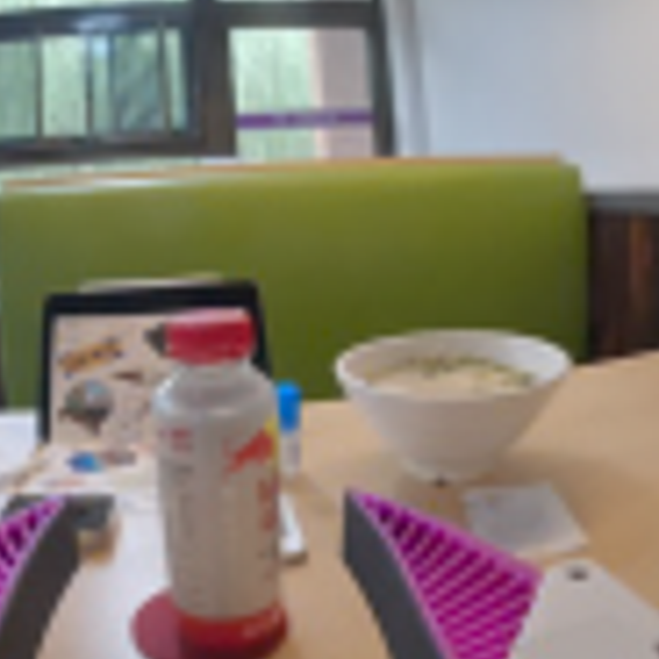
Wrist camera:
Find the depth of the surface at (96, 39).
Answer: About 8.6 feet.
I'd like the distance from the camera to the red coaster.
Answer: Its depth is about 0.9 feet.
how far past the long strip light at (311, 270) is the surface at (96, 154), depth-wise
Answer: I don't see the long strip light anywhere in the frame.
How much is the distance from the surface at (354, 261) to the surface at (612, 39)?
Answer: roughly 2.9 feet
